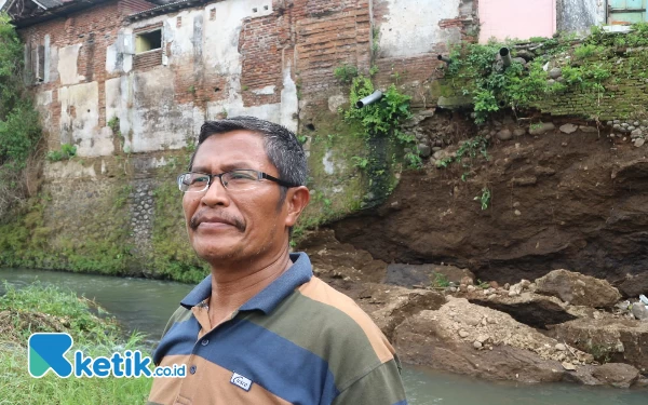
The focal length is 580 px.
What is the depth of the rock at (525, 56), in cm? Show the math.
Endpoints: (516, 51), (533, 59)
Physical size ≈ 28.9 cm
Apparent size = √((533 − 516)² + (59 − 51)²) = 19 px
Distance = focal length × physical size ÷ apparent size = 580 × 28.9 ÷ 19 = 882.2 cm
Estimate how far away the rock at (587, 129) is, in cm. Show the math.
Endpoints: (578, 128), (597, 130)
Physical size ≈ 28.3 cm
Apparent size = √((597 − 578)² + (130 − 128)²) = 19 px
Distance = focal length × physical size ÷ apparent size = 580 × 28.3 ÷ 19 = 863.9 cm
